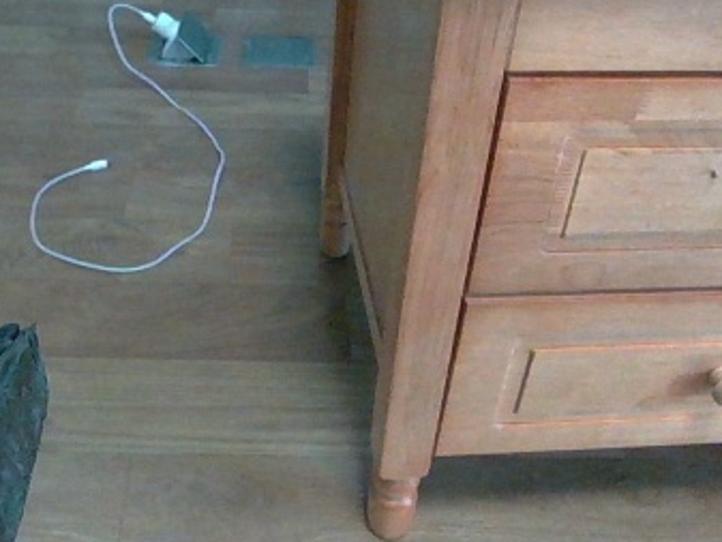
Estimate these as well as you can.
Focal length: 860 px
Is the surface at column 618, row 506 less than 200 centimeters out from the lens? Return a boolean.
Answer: True
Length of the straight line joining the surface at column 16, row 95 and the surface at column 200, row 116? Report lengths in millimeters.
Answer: 290
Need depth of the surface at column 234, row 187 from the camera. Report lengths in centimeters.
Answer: 108.4
